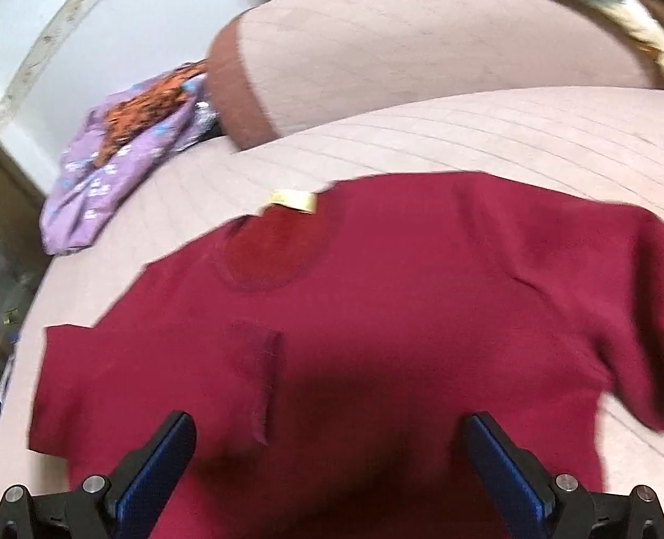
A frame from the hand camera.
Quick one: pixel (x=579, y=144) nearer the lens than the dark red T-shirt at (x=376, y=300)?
No.
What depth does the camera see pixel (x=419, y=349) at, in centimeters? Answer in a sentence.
In this image, the depth of pixel (x=419, y=349) is roughly 14.9 centimeters.
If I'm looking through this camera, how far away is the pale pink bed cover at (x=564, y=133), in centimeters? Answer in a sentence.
From the lens, the pale pink bed cover at (x=564, y=133) is about 23.0 centimeters away.
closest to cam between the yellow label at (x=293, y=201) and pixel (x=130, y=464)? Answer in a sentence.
Checking the yellow label at (x=293, y=201) against pixel (x=130, y=464), the one with less depth is pixel (x=130, y=464).
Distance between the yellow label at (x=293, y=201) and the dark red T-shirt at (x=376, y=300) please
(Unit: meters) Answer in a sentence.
The segment joining the yellow label at (x=293, y=201) and the dark red T-shirt at (x=376, y=300) has a length of 0.116 meters.
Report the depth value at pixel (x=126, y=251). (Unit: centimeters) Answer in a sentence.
Measured from the camera, pixel (x=126, y=251) is 37.7 centimeters away.
